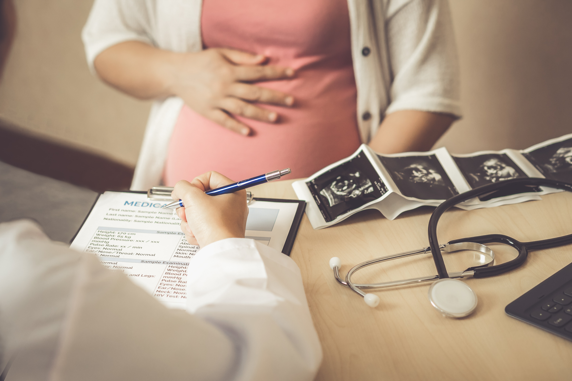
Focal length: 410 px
true length of the metal clip on clipboard located at 167,191: 4.6 inches
the blue pen distance to camera: 15.2 inches
the blue pen longest dimension: 5.0 inches
the clipboard located at 250,197 → the medical form located at 165,243 length: 4.0 inches
the medical form camera range: 15.5 inches
